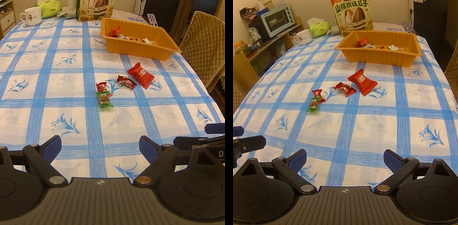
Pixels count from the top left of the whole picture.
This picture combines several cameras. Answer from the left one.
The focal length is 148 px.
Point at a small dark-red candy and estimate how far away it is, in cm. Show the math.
Location: (126, 81)
Endpoints: (117, 77), (135, 86)
Apparent span = sqrt((135 - 117)**2 + (86 - 77)**2) = 20 px
True span ~ 5.0 cm
Distance from the camera = focal length * true span / apparent span = 148 * 5.0 / 20 = 37.0 cm
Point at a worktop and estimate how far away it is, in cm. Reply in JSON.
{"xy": [4, 87], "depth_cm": 32.7}
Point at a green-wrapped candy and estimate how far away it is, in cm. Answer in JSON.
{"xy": [104, 100], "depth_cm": 31.2}
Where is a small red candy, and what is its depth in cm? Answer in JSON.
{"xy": [101, 87], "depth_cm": 33.1}
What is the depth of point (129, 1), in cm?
117.2
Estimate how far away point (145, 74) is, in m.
0.372
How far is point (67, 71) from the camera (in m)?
0.385
